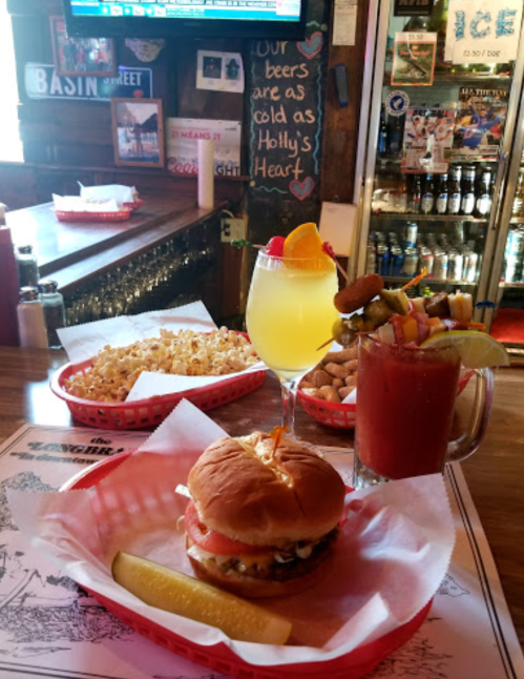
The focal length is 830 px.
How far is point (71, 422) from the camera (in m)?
0.787
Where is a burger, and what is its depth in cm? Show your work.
Pixel: (263, 516)
Endpoints: (254, 596), (269, 436)
Apparent size = sqrt((269 - 254)**2 + (596 - 436)**2) = 161 px
Actual size ~ 11.0 cm
Distance = focal length * actual size / apparent size = 830 * 11.0 / 161 = 56.7 cm
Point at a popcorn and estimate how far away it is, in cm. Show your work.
Pixel: (162, 361)
Endpoints: (65, 382), (248, 344)
Apparent size = sqrt((248 - 65)**2 + (382 - 344)**2) = 187 px
Actual size ~ 19.2 cm
Distance = focal length * actual size / apparent size = 830 * 19.2 / 187 = 85.2 cm
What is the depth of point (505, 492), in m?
0.680
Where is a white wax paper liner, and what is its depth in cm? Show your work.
Pixel: (320, 615)
Endpoints: (12, 505), (440, 577)
Apparent size = sqrt((440 - 12)**2 + (577 - 505)**2) = 434 px
Actual size ~ 30.2 cm
Distance = focal length * actual size / apparent size = 830 * 30.2 / 434 = 57.8 cm
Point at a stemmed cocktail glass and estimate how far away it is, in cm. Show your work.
Pixel: (291, 319)
Endpoints: (289, 434), (295, 258)
Apparent size = sqrt((295 - 289)**2 + (434 - 258)**2) = 176 px
Actual size ~ 15.5 cm
Distance = focal length * actual size / apparent size = 830 * 15.5 / 176 = 73.1 cm
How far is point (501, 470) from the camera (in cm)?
71.4
